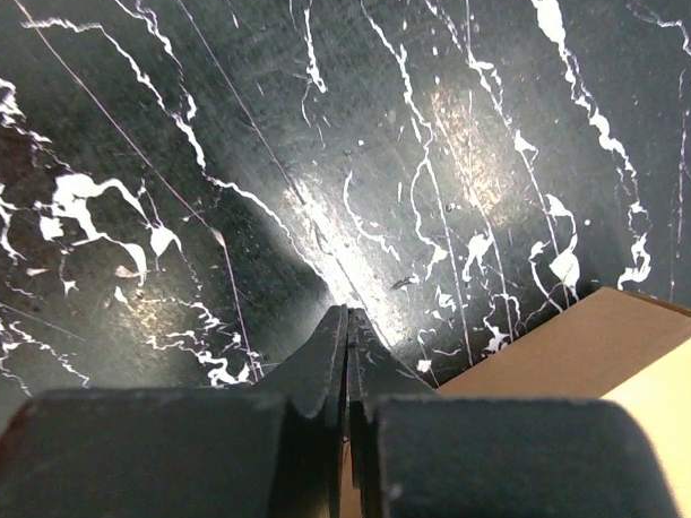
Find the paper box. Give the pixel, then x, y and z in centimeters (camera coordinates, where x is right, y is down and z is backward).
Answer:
(599,356), at (9.9, 3.8, -16.8)

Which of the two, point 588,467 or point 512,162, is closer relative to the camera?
point 588,467

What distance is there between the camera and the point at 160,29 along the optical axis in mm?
142

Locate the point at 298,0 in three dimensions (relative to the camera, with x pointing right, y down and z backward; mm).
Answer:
(-16, -89, -150)

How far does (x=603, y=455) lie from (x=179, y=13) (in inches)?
6.40

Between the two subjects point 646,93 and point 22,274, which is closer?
point 22,274

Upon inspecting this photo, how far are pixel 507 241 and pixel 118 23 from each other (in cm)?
16.5

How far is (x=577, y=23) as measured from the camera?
0.178 m

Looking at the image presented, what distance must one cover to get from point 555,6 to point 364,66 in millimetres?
85

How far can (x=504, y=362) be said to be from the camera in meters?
0.191

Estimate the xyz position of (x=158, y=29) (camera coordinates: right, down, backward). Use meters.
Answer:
(-0.060, -0.074, -0.142)

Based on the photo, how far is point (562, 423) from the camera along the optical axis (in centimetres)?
3.2

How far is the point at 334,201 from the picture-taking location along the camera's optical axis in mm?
167

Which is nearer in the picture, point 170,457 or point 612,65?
point 170,457

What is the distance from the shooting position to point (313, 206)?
16.6cm

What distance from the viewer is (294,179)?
0.162 m

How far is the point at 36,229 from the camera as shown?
0.474 ft

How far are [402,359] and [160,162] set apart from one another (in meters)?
0.122
